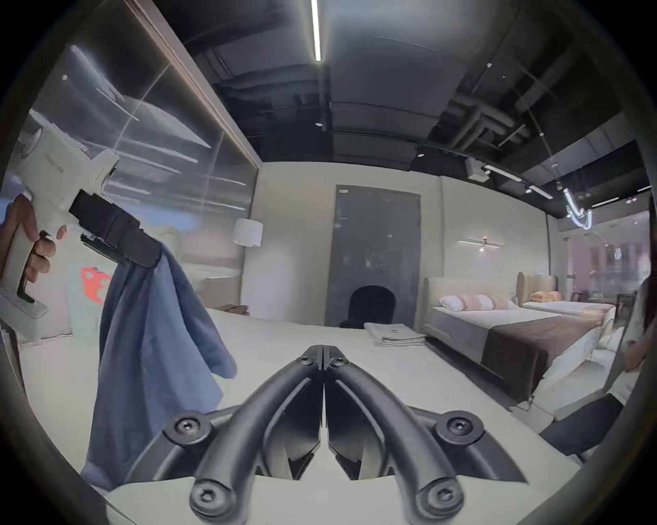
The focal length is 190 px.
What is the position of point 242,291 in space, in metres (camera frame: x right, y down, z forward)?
(-1.379, 0.453, 2.915)

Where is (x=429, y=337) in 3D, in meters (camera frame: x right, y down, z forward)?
(1.504, 1.103, 2.504)

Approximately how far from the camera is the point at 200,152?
156.4 cm

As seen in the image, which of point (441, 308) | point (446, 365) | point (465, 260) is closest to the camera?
point (446, 365)

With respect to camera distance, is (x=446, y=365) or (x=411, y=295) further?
(x=411, y=295)

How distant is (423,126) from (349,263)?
2215 millimetres

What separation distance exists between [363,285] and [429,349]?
2016mm

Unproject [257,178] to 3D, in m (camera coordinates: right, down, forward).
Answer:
(-1.255, -1.502, 3.083)

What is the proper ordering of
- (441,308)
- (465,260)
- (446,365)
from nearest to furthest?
1. (446,365)
2. (441,308)
3. (465,260)

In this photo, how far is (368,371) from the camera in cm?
66.8

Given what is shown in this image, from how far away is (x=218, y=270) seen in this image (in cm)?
224.3

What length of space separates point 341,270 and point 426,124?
2375 millimetres

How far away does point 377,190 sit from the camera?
9.785ft

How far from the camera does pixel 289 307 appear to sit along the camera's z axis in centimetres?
287.6

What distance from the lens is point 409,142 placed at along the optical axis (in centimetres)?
225.3

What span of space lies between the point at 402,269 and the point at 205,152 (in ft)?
10.193

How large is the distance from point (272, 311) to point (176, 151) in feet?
8.156

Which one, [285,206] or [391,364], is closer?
[391,364]

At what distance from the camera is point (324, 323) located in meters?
2.863

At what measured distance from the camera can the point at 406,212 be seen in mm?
2941

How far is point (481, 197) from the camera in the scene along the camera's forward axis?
9.419 feet

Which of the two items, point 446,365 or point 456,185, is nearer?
point 446,365

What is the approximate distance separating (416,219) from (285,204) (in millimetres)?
2141
